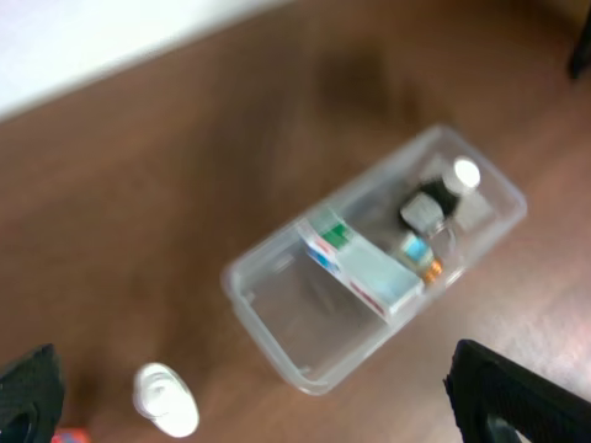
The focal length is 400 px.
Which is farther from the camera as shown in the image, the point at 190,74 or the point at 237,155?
the point at 190,74

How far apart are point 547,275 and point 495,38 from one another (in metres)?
0.42

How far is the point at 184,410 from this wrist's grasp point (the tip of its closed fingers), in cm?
24.3

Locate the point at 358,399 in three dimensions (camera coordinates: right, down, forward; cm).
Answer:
(6.4, 18.2, 41.3)

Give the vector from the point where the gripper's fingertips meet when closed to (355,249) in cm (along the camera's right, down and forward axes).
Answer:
(7.2, -0.4, 33.8)

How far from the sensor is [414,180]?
543mm

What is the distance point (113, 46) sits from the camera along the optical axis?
20.87 inches

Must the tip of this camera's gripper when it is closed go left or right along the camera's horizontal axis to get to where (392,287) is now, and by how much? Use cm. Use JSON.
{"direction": "right", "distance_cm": 10.3}

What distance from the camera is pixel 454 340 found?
460 mm

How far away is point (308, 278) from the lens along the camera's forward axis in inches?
18.02

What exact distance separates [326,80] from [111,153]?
324 millimetres

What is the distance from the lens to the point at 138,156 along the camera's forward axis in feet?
1.60

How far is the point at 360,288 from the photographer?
41.2 centimetres

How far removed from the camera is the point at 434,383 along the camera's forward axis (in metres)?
0.43

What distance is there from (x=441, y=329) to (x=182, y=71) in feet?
1.56

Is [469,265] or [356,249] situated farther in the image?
[469,265]

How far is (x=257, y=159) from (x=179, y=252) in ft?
0.53

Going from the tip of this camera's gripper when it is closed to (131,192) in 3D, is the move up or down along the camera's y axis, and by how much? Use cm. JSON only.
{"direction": "up", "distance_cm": 6.9}

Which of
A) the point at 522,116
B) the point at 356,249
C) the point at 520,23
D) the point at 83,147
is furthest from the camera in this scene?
the point at 520,23

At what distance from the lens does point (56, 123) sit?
487 mm

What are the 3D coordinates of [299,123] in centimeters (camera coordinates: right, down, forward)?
(0.5, -13.5, 55.4)

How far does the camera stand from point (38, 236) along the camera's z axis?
16.60 inches

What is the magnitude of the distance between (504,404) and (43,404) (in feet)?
0.31

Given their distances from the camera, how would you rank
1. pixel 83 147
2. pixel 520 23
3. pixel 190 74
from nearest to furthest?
pixel 83 147 → pixel 190 74 → pixel 520 23

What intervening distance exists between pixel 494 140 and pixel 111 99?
541 mm

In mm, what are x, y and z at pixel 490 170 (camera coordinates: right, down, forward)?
(249, -66, 535)

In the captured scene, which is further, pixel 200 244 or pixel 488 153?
pixel 488 153
